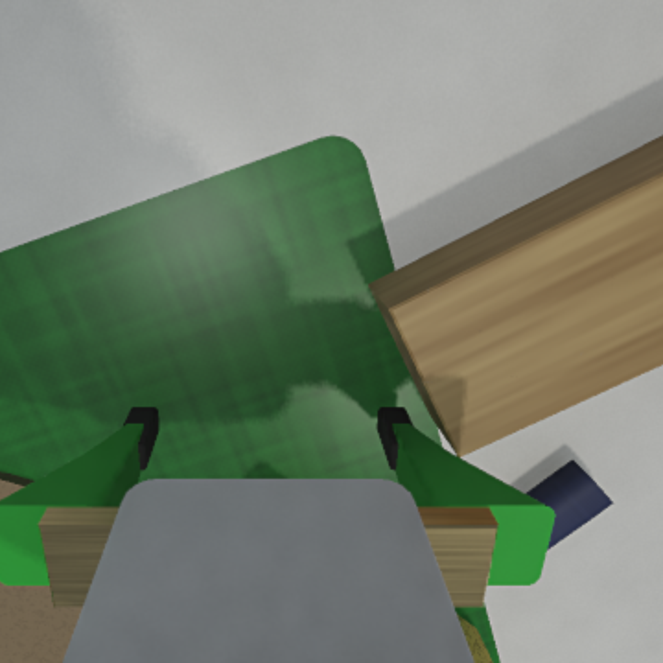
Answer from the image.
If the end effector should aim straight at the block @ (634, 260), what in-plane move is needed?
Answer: Right 0.087 meters, up 0.053 meters.
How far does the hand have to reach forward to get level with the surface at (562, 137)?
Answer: 0.011 meters.
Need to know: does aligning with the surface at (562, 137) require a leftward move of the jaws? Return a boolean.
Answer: False
